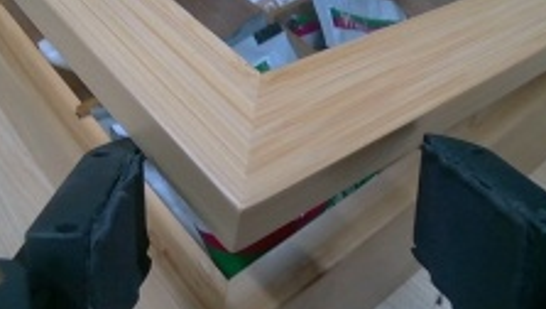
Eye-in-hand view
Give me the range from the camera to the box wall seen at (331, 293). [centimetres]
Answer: 14.0 centimetres
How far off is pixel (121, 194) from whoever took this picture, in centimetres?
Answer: 7.9 centimetres
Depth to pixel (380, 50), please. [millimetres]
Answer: 123 millimetres
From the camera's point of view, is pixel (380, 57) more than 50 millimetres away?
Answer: yes
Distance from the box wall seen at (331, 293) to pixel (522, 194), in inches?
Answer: 2.9 inches
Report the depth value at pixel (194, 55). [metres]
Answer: 0.104 metres
